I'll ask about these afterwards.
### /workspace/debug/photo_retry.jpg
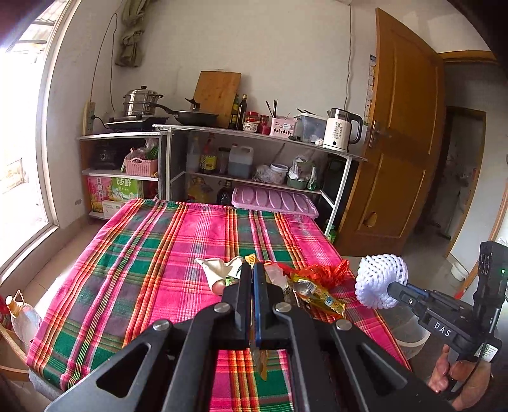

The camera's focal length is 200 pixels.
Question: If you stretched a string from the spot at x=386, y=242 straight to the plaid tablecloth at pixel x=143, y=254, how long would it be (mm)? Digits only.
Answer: 1632

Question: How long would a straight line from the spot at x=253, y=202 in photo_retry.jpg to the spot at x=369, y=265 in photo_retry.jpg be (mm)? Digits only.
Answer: 981

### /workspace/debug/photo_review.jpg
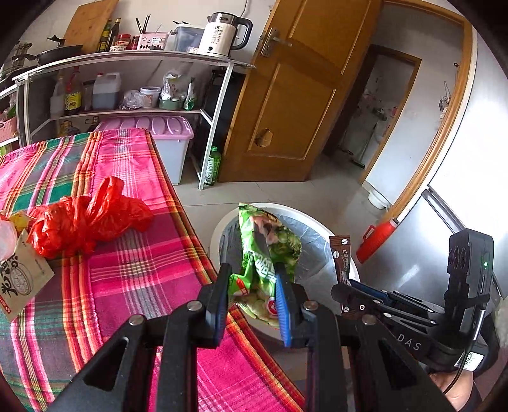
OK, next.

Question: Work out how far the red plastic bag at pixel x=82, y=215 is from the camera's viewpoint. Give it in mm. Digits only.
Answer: 111

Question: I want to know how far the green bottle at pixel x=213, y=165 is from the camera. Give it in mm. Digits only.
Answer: 1054

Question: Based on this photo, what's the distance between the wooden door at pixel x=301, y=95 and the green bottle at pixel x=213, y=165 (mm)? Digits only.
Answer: 689

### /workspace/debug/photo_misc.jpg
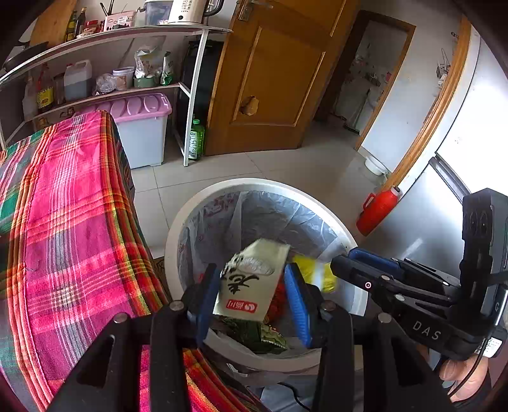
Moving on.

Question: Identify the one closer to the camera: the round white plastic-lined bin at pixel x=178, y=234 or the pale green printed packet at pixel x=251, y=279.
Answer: pale green printed packet

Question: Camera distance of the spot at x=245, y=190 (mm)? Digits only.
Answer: 271

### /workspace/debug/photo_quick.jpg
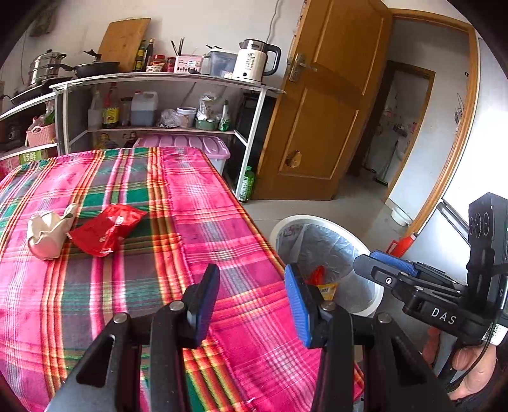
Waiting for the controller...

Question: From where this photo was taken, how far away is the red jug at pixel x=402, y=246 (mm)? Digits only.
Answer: 870

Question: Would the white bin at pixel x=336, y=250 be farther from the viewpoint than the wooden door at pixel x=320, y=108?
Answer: No.

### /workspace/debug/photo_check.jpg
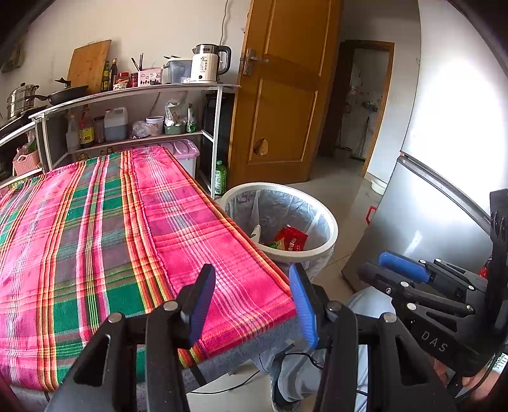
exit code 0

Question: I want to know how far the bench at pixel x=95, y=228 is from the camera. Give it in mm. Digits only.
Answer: 210

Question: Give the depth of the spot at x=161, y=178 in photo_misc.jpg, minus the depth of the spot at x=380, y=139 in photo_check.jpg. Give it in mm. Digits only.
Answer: -996

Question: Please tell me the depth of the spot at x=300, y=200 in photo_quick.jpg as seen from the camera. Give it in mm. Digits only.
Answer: 1484

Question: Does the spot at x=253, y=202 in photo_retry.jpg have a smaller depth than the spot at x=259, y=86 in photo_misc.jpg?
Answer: No.

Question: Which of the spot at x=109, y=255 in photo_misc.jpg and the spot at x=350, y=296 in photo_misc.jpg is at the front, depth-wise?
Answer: spot at x=109, y=255 in photo_misc.jpg

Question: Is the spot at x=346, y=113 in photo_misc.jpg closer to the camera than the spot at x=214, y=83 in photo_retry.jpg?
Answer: No.

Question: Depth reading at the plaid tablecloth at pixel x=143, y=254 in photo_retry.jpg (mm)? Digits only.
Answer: 342

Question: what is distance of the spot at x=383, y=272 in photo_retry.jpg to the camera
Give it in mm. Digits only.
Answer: 182

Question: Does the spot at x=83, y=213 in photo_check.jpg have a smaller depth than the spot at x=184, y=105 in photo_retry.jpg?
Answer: Yes.

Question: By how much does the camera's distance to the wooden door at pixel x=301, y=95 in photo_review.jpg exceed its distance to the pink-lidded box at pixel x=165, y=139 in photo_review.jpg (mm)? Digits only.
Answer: 182

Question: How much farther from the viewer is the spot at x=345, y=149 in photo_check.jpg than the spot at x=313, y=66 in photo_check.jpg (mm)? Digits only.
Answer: 1802

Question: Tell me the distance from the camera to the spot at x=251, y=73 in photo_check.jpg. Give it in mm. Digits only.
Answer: 917

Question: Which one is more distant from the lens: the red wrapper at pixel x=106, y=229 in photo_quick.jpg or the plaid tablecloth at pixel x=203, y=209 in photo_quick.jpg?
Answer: plaid tablecloth

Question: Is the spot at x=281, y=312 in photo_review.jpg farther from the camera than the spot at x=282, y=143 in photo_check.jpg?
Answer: No.

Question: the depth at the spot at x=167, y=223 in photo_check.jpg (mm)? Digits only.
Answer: 245

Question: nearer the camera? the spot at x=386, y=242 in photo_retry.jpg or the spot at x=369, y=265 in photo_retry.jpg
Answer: spot at x=369, y=265 in photo_retry.jpg

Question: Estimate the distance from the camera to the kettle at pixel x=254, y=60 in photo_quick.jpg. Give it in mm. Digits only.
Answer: 676

